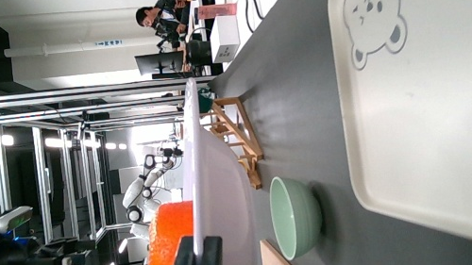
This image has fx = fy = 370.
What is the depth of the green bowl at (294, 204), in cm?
55.3
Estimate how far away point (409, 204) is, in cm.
34.3
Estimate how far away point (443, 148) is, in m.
0.293
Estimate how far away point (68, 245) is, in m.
0.739
